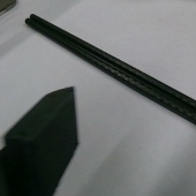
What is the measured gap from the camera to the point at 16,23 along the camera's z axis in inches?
7.35

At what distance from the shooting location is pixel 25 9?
194 millimetres

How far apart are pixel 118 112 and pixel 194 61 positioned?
64 mm

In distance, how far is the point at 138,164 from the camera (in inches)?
5.02

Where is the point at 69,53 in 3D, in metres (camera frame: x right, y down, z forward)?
(-0.018, -0.029, 0.169)

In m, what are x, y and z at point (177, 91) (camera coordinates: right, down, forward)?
(0.047, -0.004, 0.145)

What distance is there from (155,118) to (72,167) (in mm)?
51

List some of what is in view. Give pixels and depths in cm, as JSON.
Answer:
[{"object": "black chopsticks", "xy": [130, 72], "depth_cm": 15.5}]

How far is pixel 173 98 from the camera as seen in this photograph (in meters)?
0.144

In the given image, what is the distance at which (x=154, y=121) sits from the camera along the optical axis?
139 millimetres

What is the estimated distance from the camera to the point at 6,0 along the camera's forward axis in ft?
0.621

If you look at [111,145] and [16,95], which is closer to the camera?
[111,145]

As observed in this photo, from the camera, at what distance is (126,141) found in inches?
5.30

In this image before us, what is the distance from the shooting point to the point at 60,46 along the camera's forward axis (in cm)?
17.3

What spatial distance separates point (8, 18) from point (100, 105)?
0.321ft

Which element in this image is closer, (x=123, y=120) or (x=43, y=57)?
(x=123, y=120)

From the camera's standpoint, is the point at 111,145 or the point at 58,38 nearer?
the point at 111,145

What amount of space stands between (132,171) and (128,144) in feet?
0.046
